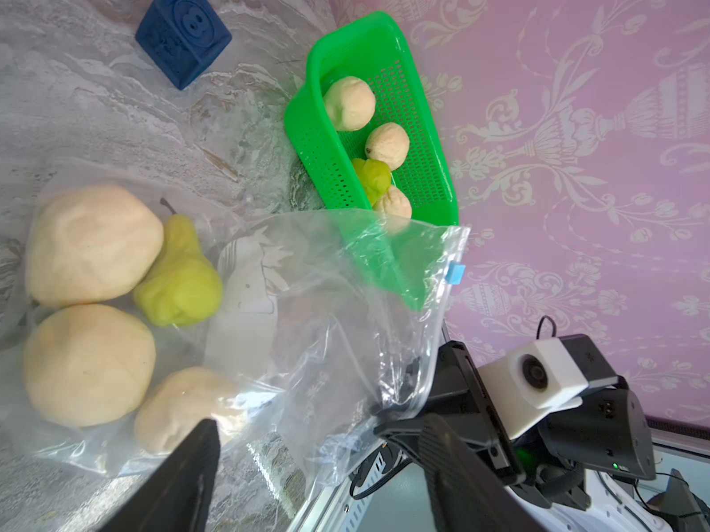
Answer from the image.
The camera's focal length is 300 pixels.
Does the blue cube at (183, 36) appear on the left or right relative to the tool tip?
Left

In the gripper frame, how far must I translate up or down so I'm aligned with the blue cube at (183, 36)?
Up: 13.5 centimeters

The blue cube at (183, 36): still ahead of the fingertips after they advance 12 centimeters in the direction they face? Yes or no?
Yes

